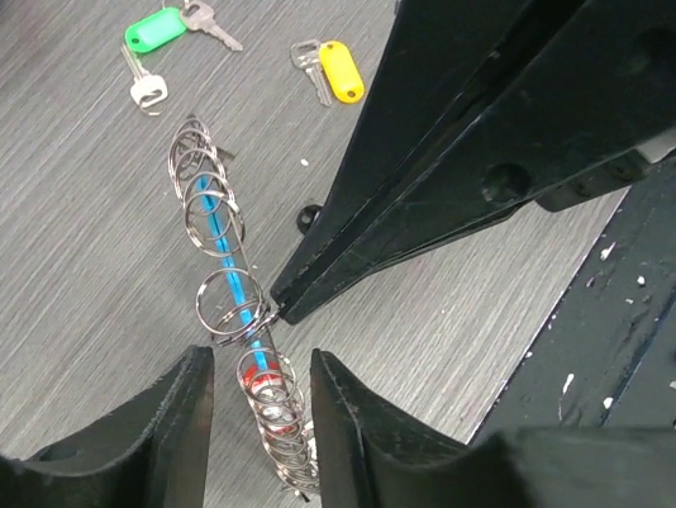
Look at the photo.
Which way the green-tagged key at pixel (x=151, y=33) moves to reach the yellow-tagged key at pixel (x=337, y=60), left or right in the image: right.
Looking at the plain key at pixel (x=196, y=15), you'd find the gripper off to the right in this shot.
